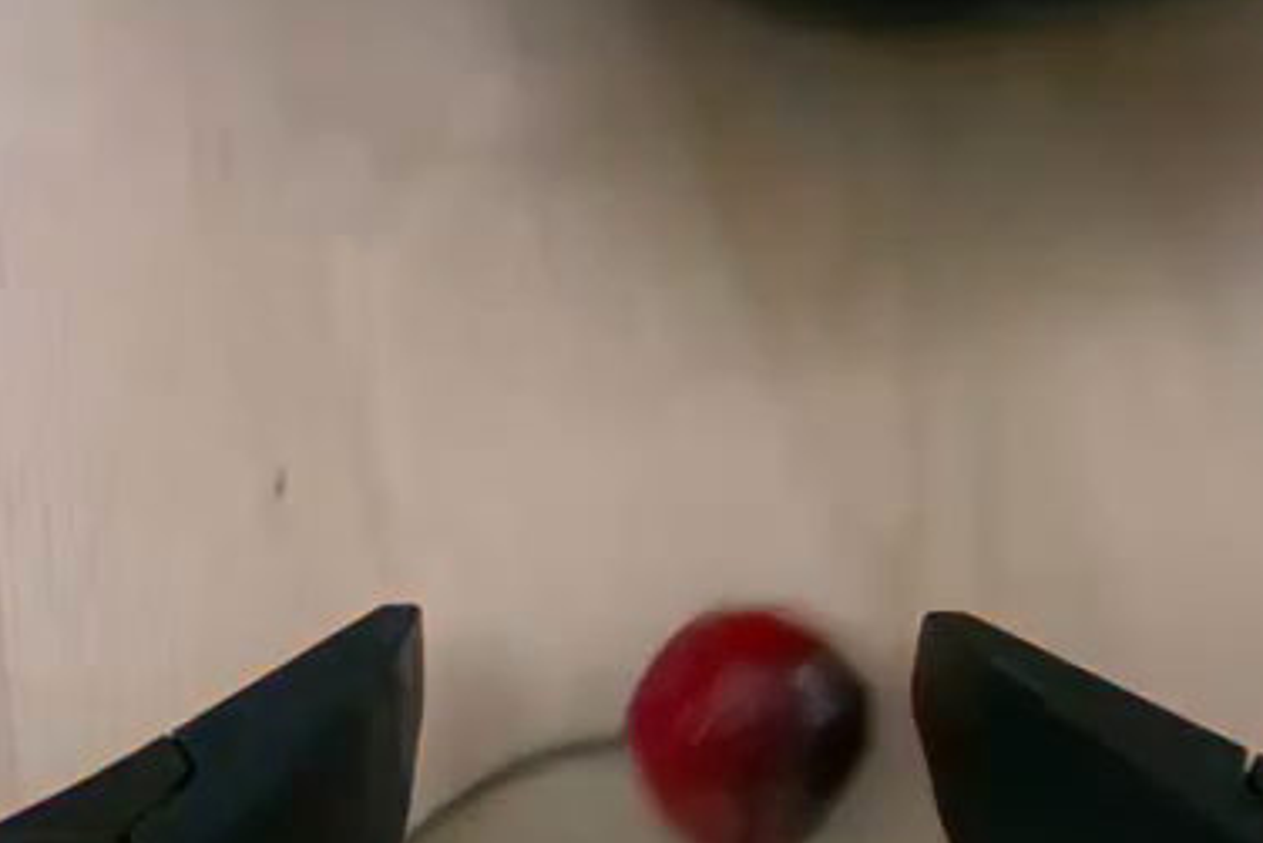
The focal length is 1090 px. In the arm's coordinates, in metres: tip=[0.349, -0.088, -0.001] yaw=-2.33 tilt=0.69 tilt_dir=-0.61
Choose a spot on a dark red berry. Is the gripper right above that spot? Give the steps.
Dark red berry: at (740, 737)
Where the gripper would land: (674, 676)
Offset right in the picture: about 0.007 m
Offset up in the picture: about -0.007 m
Picture right, in the arm's axes = (cos(yaw), sin(yaw)) = (cos(-2.33), sin(-2.33)) = (-0.688, -0.725)
Picture up, in the arm's axes = (-sin(yaw), cos(yaw)) = (0.725, -0.688)
Move = offset right * picture right + offset up * picture up = 0.007 * (-0.688, -0.725) + (-0.007) * (0.725, -0.688) = (-0.010, 0.000) m
Goal = tip + move = (0.349, -0.088) + (-0.010, 0.000) = (0.339, -0.088) m
Length of the move = sqrt((-0.010)^2 + 0.000^2) = 0.010 m
Lined up (within 0.02 m)? 0.010 < 0.02, so yes
